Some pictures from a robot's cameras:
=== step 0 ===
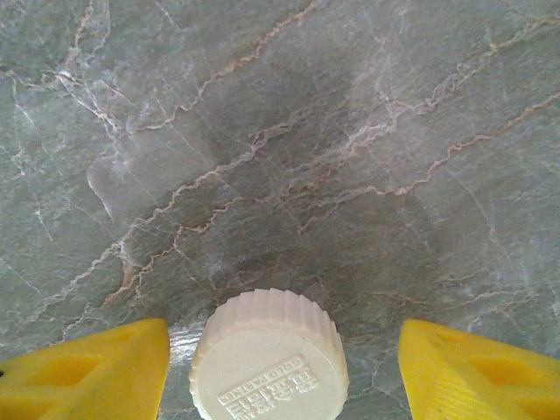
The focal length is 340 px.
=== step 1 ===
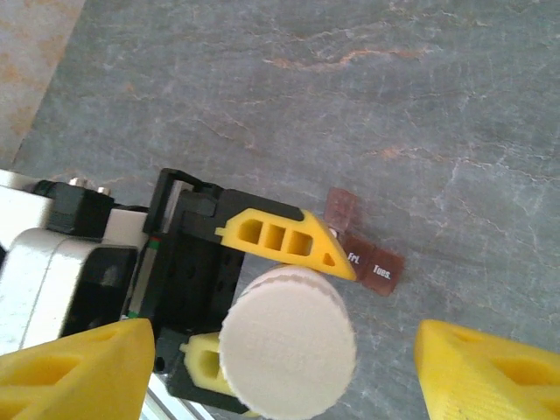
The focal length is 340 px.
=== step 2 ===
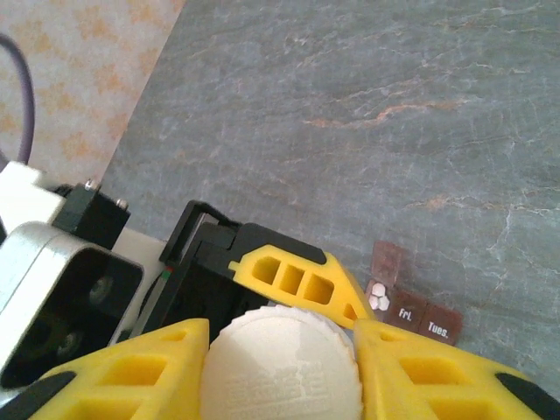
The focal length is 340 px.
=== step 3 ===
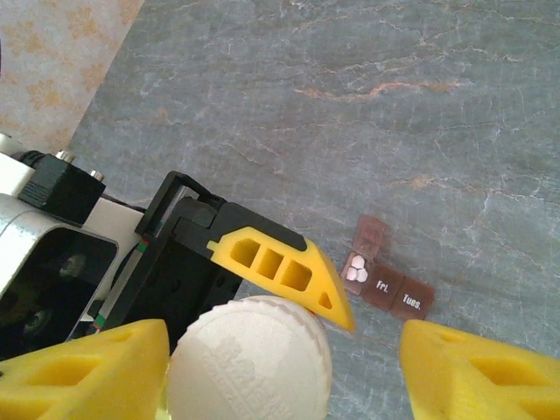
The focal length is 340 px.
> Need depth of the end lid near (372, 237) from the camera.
Approximately 12.5 inches
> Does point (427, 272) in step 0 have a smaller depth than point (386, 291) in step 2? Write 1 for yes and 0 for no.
1
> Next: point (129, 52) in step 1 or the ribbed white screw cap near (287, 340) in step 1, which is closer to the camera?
The ribbed white screw cap near (287, 340) in step 1
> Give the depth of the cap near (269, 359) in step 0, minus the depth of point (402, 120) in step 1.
-9.9 inches
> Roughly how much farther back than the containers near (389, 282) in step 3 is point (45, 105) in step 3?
Approximately 11.5 inches
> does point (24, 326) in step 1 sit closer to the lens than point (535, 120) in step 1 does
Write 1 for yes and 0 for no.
1
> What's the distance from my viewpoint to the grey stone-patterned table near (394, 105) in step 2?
Approximately 14.5 inches
